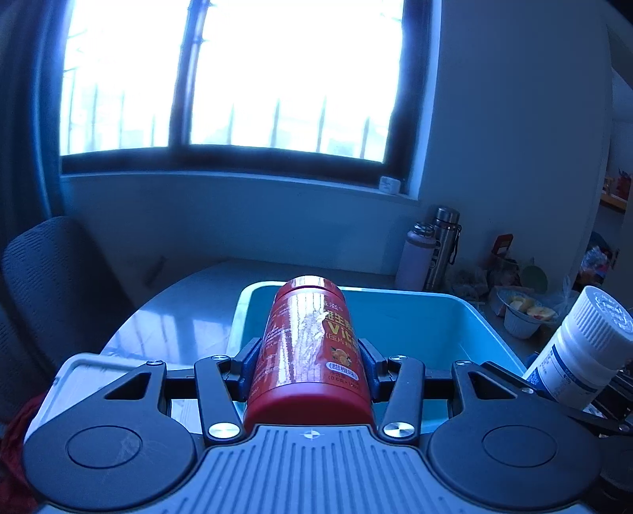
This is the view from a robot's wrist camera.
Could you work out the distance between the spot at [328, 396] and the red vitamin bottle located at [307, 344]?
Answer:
2.5 cm
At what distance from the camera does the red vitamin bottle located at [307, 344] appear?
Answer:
10.2 cm
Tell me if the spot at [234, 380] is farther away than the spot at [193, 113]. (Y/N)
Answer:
N
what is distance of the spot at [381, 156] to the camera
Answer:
85.9 cm
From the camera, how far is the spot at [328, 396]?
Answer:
8.0 cm
